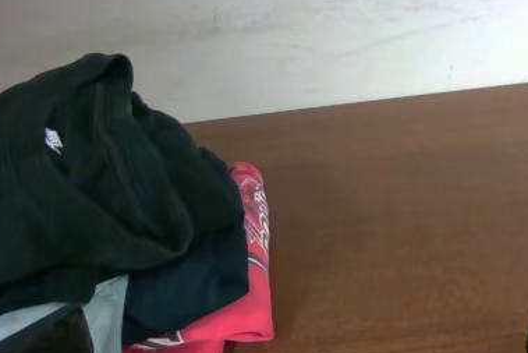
Q: What's the camera depth reading for the cloth located at (187, 352)? Use a full sentence.
A: The cloth located at (187, 352) appears at a camera distance of 11.0 inches.
Q: Please state the horizontal and vertical adjustment that aligns the gripper's axis with the cloth located at (187, 352). Use a full sentence.
A: The end effector points straight at the cloth located at (187, 352) after shifting 3.1 inches to the left and 6.1 inches down.
